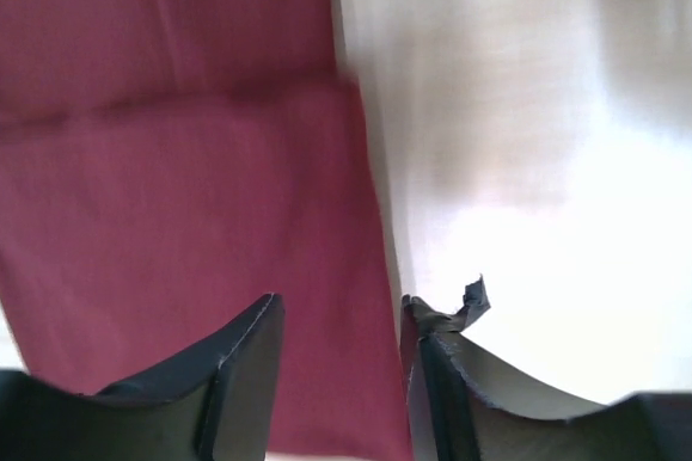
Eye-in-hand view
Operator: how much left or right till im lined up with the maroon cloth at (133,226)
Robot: left by 11.0 cm
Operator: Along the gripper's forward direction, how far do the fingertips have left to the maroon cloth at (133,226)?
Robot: 8.1 cm
